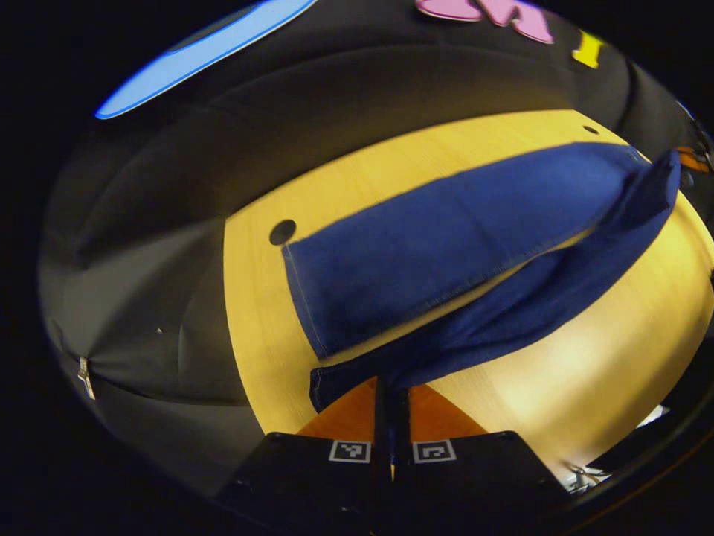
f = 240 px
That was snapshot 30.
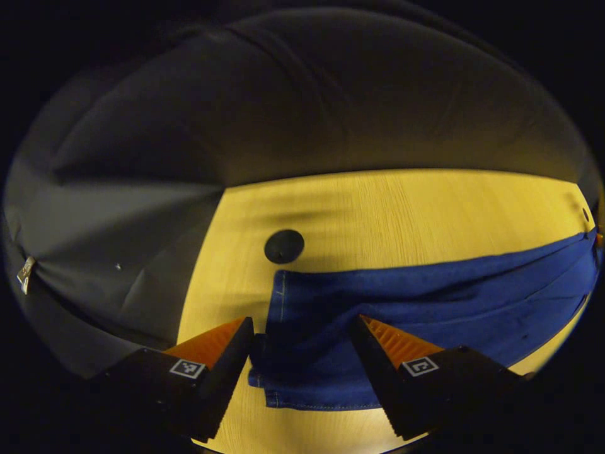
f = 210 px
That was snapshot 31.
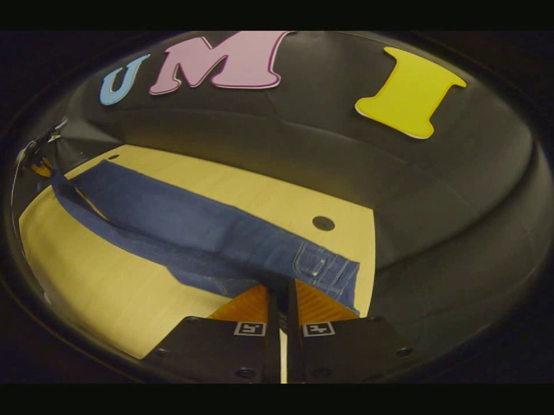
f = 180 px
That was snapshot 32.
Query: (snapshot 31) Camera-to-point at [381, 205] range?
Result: Measured from the camera, the point at [381, 205] is 10.4 inches away.
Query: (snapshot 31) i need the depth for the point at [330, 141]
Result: Relative to the camera, the point at [330, 141] sits at a depth of 8.7 inches.
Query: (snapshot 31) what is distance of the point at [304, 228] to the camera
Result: Along the camera's viewing axis, the point at [304, 228] is 10.7 inches out.
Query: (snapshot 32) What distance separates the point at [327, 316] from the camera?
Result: The distance from the camera to the point at [327, 316] is 3.2 inches.
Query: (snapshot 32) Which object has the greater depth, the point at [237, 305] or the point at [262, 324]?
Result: Checking the point at [237, 305] against the point at [262, 324], the farther from the camera turns out to be the point at [237, 305].
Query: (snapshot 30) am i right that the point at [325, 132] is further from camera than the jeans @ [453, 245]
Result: yep
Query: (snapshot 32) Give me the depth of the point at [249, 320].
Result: The photo places the point at [249, 320] at a depth of 3.2 inches.
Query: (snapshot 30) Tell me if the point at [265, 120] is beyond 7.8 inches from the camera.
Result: yep
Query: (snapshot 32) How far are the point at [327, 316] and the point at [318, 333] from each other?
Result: The distance from the point at [327, 316] to the point at [318, 333] is 1.0 inches.
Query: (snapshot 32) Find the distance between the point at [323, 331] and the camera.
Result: The depth at the point at [323, 331] is 2.5 inches.
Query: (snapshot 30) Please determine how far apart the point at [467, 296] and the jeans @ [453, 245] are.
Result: Measured in 3D, the distance from the point at [467, 296] to the jeans @ [453, 245] is 3.0 inches.
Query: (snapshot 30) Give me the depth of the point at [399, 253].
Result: The depth at the point at [399, 253] is 11.6 inches.
